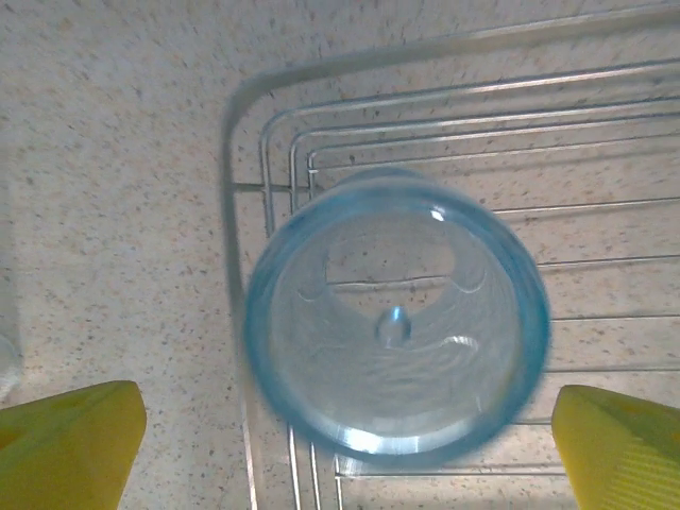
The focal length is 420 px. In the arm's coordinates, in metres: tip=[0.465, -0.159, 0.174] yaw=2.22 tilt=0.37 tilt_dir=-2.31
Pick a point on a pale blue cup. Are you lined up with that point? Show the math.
Pale blue cup: at (395, 330)
Spot straight below the gripper: (366, 282)
Gap right in the picture ≈ 0.019 m
Gap up in the picture ≈ -0.028 m
Picture right, in the arm's axes = (cos(yaw), sin(yaw)) = (cos(2.22), sin(2.22)) = (-0.605, 0.797)
Picture up, in the arm's axes = (-sin(yaw), cos(yaw)) = (-0.797, -0.605)
Move = gap right × picture right + gap up × picture up = 0.019 × (-0.605, 0.797) + (-0.028) × (-0.797, -0.605) = (0.011, 0.032) m
Goal = tip + move = (0.465, -0.159) + (0.011, 0.032) = (0.476, -0.127) m
Length of the move = √(0.011² + 0.032²) = 0.034 m
Lined up (within 0.02 m)? 0.034 ≥ 0.02, so no
